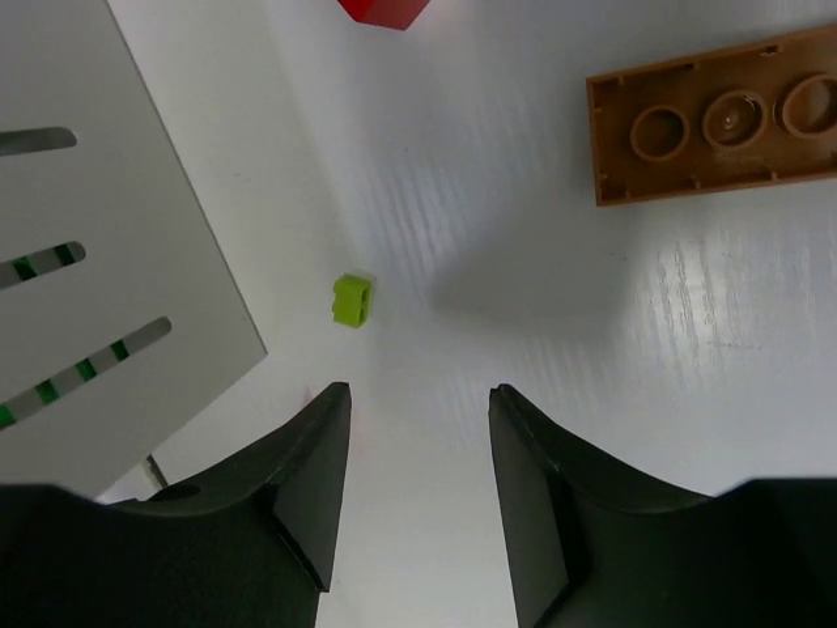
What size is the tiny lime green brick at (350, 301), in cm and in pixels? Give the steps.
Physical size ≈ 1.8 cm
Edge pixels: (347, 325), (355, 276)
Size in pixels = √((355 − 347)² + (325 − 276)²) = 50 px
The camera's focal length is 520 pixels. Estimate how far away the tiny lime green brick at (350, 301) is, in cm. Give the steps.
Depth = focal length × physical size ÷ size in pixels = 520 × 1.8 ÷ 50 = 18.7 cm
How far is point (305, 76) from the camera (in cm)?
15.7
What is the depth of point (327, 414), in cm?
11.6
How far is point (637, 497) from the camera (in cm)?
6.9
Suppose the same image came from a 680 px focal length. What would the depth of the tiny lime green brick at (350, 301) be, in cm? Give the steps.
Depth = focal length × physical size ÷ size in pixels = 680 × 1.8 ÷ 50 = 24.5 cm
